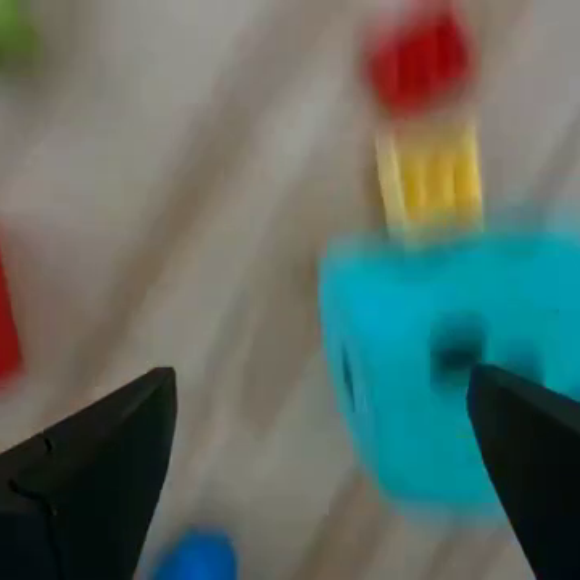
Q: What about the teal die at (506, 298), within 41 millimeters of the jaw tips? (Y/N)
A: N
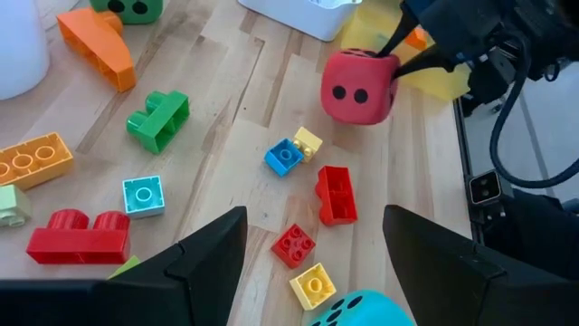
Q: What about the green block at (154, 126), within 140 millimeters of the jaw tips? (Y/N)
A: N
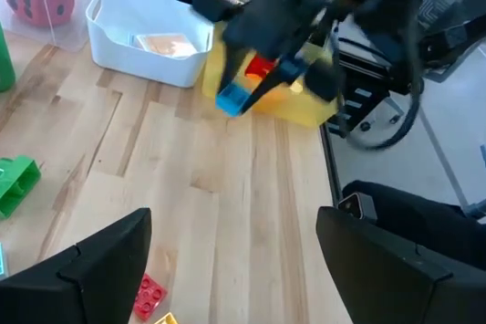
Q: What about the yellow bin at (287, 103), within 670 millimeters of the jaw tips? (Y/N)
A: Y
